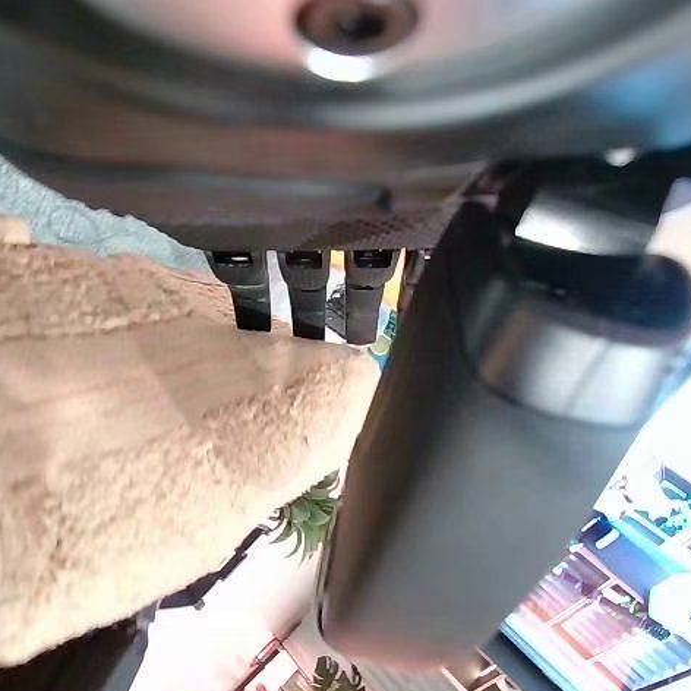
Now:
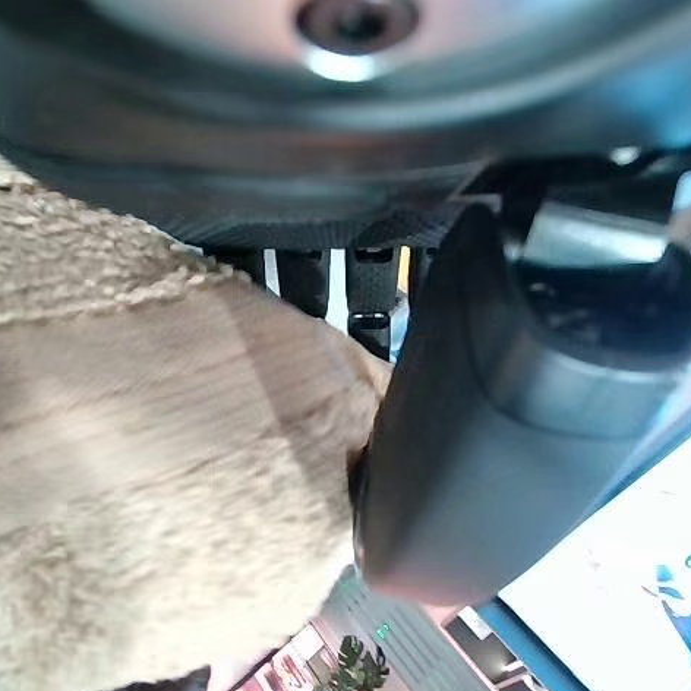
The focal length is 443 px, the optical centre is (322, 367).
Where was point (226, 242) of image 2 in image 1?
on the gripper
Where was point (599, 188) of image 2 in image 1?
on the gripper
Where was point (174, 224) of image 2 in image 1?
on the gripper
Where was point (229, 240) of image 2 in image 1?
on the gripper
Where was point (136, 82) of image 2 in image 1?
on the gripper
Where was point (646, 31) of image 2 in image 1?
on the gripper
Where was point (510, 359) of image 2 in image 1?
on the gripper
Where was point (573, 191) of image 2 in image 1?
on the gripper
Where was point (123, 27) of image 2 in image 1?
on the gripper
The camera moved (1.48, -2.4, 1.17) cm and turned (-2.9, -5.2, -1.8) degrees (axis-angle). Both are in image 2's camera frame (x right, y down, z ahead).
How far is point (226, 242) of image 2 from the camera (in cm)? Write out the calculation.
Match in image 1: it moves with the camera, so can't triangulate
Estimated depth ≈ 7.4 cm
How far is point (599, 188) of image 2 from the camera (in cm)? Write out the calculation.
Match in image 1: it moves with the camera, so can't triangulate
Estimated depth ≈ 4.7 cm
